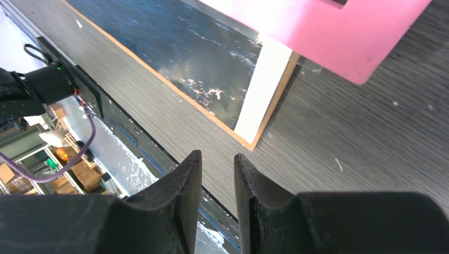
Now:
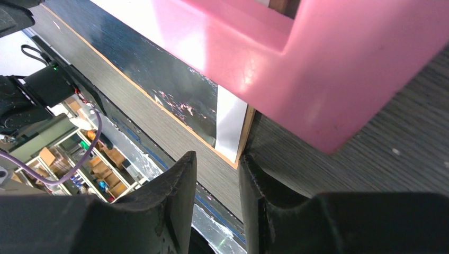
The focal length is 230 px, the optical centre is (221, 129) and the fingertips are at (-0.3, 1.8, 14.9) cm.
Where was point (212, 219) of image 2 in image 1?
[202, 226]
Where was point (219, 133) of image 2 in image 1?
[242, 114]
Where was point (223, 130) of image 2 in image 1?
[248, 110]
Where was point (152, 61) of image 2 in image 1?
[192, 49]
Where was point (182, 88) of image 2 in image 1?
[216, 72]
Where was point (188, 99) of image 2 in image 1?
[220, 83]
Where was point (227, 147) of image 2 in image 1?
[247, 128]
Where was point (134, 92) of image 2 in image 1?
[151, 87]
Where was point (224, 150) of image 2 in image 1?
[243, 131]
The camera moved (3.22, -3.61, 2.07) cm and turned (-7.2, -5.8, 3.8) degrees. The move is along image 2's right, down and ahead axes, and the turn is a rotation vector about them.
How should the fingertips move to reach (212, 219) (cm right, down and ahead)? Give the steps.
Match in image 1: (202, 226)
Lens distortion: small
Without the rotation = (202, 226) rotated by (7.2, 5.8, -3.8) degrees = (231, 194)
Disparity in y = 194 − 219 = -25 px
Pixels from centre = 194 − 129 = 65 px
Depth = (focal length × move down − pixels from centre × move ahead) / disparity = (230 × (-3.61) − 65 × 2.07) / (-25) = (-830.3 − 134.55) / (-25) = -964.85 / (-25) = 38.6 cm
Right of the camera = (x − centre x) × depth / focal length = (212 − 221) × 38.6 / 230 = -1.5 cm
Down from the camera = (y − centre y) × depth / focal length = (219 − 129) × 38.6 / 230 = 15.1 cm
From the fingertips = (right, down, depth) − fingertips = (-1.5, 15.1, 38.6) − (-0.3, 1.8, 14.9) = (-1.2, 13.3, 23.7) cm
Would the fingertips close on that exact spot? no
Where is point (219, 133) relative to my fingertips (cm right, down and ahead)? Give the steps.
Match in image 1: (242, 114)
Lens distortion: small
Without the rotation = (242, 114) rotated by (7.2, 5.8, -3.8) degrees = (264, 82)
Disparity in y = 82 − 133 = -51 px
Pixels from centre = 82 − 129 = -47 px
Depth = (focal length × move down − pixels from centre × move ahead) / disparity = (230 × (-3.61) − (-47) × 2.07) / (-51) = (-830.3 − (-97.29)) / (-51) = -733.01 / (-51) = 14.4 cm
Right of the camera = (x − centre x) × depth / focal length = (219 − 221) × 14.4 / 230 = -0.1 cm
Down from the camera = (y − centre y) × depth / focal length = (133 − 129) × 14.4 / 230 = 0.3 cm
From the fingertips = (right, down, depth) − fingertips = (-0.1, 0.3, 14.4) − (-0.3, 1.8, 14.9) = (0.2, -1.5, -0.5) cm
Would the fingertips close on that exact spot? maybe
